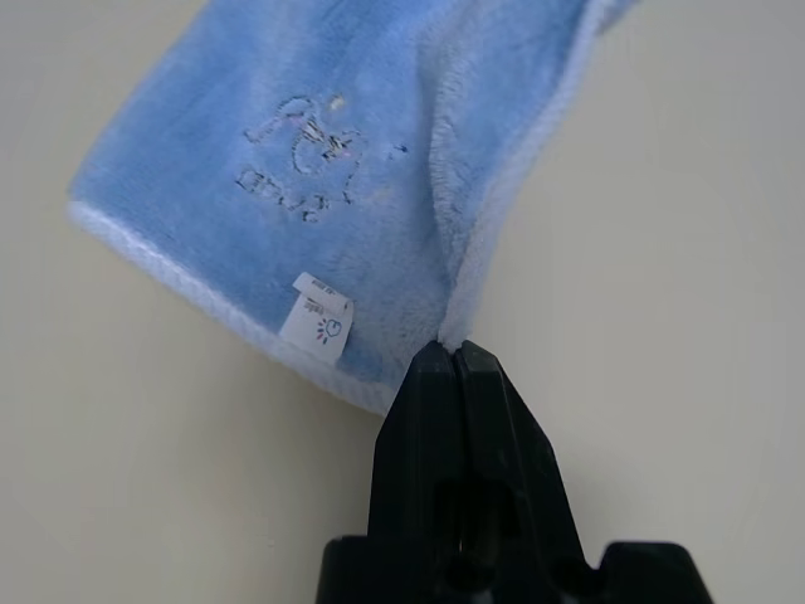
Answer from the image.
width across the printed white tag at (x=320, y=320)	2.0 cm
